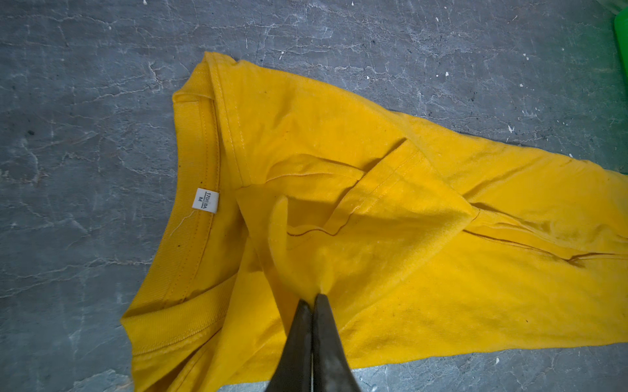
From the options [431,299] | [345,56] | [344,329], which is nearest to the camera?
[344,329]

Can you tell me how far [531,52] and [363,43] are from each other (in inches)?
11.33

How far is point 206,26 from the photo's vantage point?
0.181 meters

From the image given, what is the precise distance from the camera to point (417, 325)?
0.615 feet

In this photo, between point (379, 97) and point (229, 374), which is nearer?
point (229, 374)

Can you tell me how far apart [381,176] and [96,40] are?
234 mm

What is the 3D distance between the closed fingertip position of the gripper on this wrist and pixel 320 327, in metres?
0.020

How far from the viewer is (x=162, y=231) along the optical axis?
0.149 m

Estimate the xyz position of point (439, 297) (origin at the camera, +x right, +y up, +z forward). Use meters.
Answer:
(0.114, -0.094, 0.199)

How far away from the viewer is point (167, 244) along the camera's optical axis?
14.4 cm

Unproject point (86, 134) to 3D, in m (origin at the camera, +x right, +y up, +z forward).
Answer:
(-0.151, 0.033, 0.145)

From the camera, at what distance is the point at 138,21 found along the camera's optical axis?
0.166 m

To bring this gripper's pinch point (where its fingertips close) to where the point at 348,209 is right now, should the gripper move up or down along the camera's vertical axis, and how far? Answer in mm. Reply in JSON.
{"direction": "up", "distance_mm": 33}

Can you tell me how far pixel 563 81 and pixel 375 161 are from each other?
0.379 metres

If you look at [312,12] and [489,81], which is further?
[489,81]

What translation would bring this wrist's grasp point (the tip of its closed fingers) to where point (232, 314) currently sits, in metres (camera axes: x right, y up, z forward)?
(-0.052, -0.025, 0.044)

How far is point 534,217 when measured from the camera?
9.86 inches

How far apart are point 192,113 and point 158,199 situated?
62 millimetres

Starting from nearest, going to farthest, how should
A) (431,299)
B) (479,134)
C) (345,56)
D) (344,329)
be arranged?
1. (344,329)
2. (431,299)
3. (345,56)
4. (479,134)

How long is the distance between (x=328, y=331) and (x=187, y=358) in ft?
0.384

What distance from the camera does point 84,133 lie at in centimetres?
14.5

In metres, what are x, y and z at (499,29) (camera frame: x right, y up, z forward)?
(0.260, 0.206, 0.306)

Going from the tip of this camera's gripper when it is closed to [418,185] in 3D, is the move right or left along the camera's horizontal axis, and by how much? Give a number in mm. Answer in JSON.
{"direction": "right", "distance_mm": 95}

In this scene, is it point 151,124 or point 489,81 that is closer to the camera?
point 151,124

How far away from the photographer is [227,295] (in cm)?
14.6

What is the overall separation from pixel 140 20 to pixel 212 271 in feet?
0.605

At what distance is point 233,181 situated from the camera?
0.157 m
